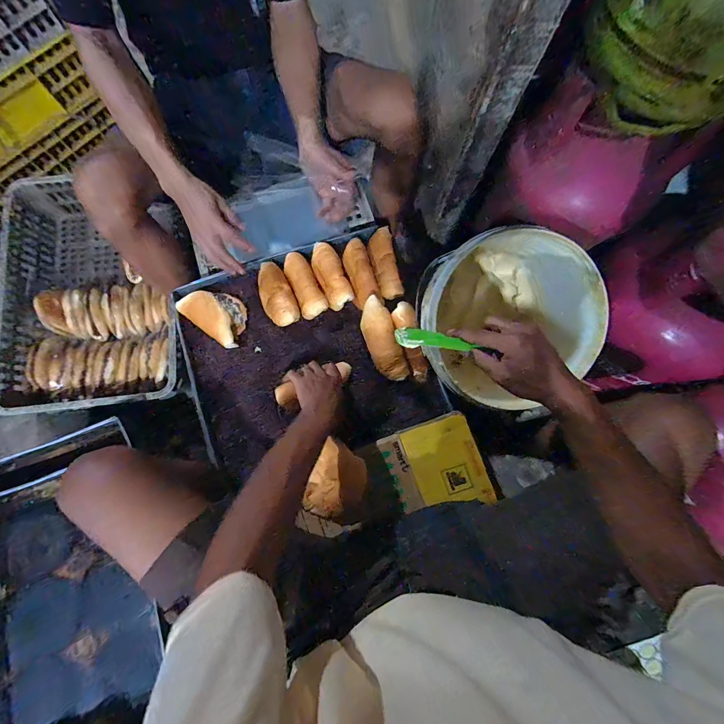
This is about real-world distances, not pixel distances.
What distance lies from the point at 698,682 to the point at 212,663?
1.189 ft

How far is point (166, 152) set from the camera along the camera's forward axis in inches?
21.52

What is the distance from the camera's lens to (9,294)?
2.727 ft

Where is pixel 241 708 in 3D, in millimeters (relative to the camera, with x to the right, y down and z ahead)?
(-73, 211, 206)

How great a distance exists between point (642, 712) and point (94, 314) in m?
1.160

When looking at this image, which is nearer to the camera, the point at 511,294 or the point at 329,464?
the point at 329,464

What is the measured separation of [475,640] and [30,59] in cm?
138.9

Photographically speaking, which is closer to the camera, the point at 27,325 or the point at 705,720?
the point at 705,720

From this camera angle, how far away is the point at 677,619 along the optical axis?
32.6 cm

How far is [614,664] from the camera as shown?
0.287m

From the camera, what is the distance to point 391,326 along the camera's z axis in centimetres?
60.4

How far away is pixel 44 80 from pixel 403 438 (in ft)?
3.975

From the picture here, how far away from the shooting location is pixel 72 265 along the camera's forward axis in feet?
3.132

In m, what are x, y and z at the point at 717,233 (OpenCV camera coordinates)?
(0.458, -0.166, 0.438)

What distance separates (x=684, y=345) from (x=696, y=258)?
15.0cm

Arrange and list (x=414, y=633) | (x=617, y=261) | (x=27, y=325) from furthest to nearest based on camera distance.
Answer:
(x=27, y=325)
(x=617, y=261)
(x=414, y=633)

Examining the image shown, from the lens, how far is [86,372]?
0.850m

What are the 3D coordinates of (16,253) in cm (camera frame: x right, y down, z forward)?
(-88.1, -27.8, 86.5)

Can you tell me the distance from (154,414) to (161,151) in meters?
0.537

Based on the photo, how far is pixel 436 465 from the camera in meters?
0.612

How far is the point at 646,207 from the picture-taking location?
1.729 feet

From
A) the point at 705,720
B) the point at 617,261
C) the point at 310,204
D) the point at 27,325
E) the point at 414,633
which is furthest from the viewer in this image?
the point at 27,325

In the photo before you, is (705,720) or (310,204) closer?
(705,720)
